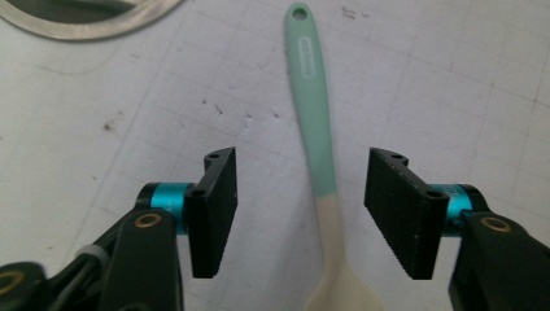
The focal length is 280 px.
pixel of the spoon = (317, 139)
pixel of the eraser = not found
